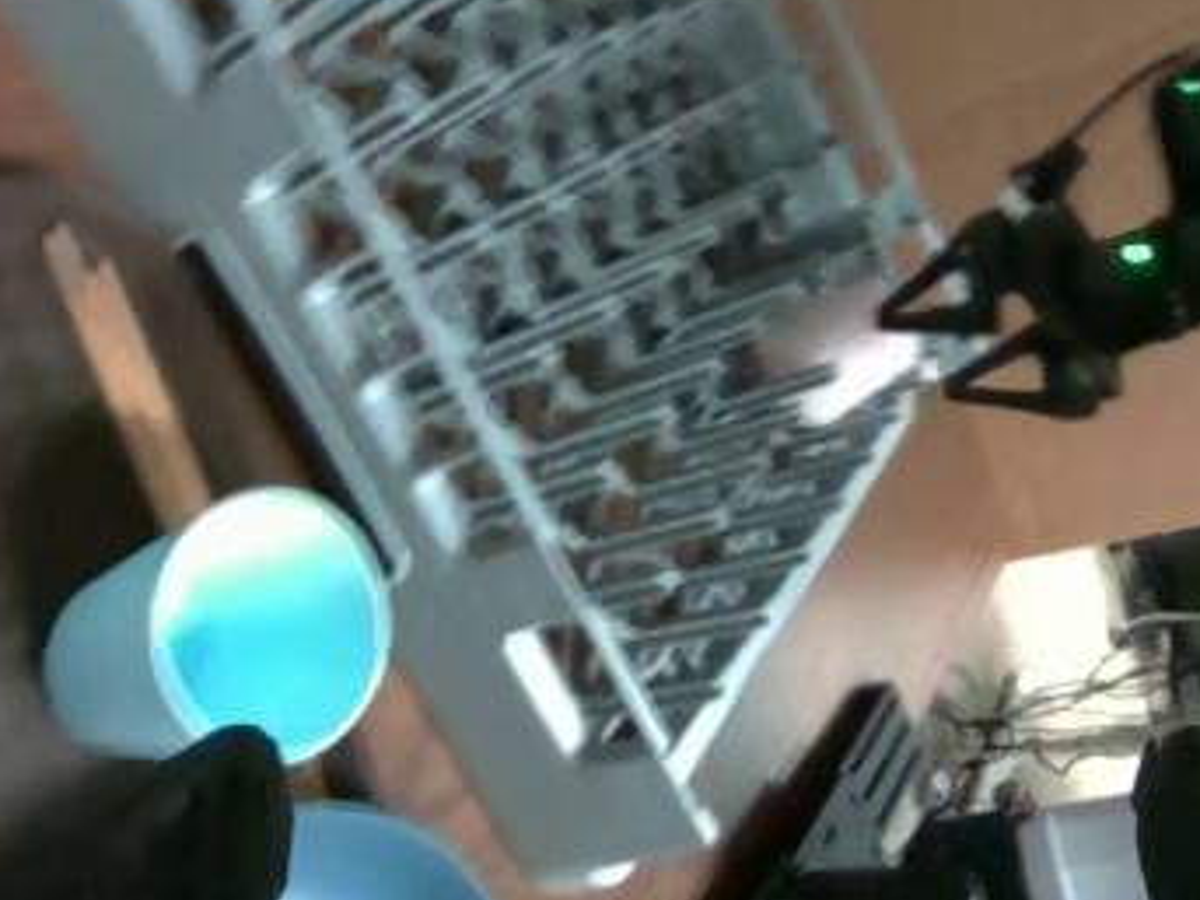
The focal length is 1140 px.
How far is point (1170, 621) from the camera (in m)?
3.394
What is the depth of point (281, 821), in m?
0.096
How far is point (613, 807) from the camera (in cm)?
44.9
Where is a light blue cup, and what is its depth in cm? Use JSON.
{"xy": [229, 632], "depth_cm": 38.0}
